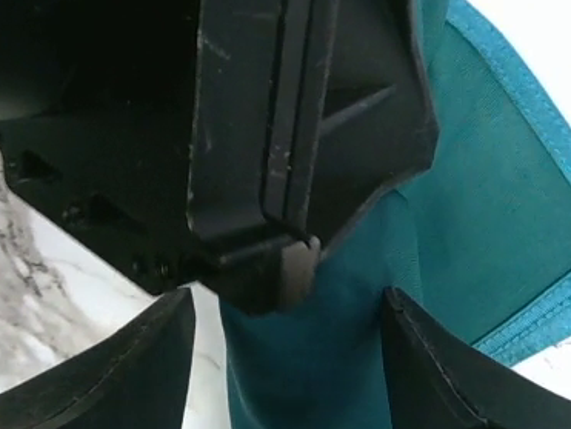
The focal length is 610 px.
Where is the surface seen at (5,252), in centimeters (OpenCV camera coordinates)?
(-8.7, 1.2, 19.1)

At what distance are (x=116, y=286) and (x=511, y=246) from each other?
0.399 ft

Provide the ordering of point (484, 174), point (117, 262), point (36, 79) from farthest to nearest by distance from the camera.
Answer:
point (484, 174)
point (117, 262)
point (36, 79)

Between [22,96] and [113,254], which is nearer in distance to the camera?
[22,96]

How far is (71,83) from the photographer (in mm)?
71

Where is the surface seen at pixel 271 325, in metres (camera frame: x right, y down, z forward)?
(-0.003, 0.025, 0.138)

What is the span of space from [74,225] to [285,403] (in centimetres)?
7.5

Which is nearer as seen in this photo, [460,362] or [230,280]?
[230,280]

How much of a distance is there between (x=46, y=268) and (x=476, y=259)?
0.132 metres

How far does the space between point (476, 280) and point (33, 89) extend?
0.146 meters

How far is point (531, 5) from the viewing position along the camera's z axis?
15.7 cm

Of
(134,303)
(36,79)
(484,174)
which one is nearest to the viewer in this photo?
(36,79)

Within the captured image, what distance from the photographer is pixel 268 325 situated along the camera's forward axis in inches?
5.46

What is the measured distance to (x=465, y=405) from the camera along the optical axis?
78 millimetres

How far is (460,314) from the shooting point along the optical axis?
7.24 inches

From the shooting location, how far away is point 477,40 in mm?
160

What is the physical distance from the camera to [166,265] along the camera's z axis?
77 millimetres

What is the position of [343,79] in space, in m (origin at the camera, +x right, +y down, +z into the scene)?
(0.010, -0.023, 0.102)

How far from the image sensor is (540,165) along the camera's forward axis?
0.168 metres

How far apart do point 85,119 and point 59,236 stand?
0.401 feet

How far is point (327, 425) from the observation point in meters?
0.145

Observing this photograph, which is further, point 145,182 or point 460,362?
point 460,362

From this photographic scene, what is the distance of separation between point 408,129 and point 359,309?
46 millimetres
